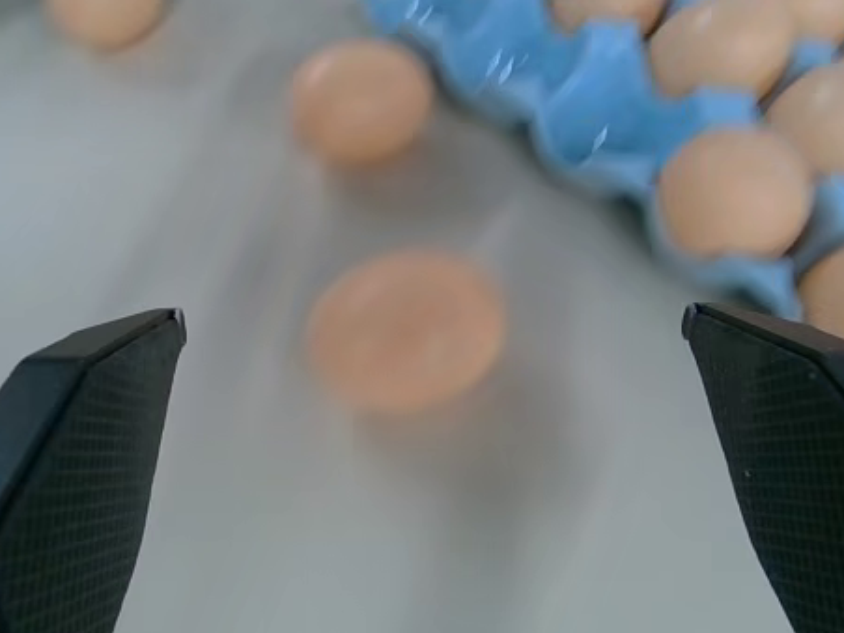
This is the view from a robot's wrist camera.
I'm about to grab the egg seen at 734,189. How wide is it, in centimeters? 4.2 centimeters
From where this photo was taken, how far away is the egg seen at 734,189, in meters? 0.204 meters
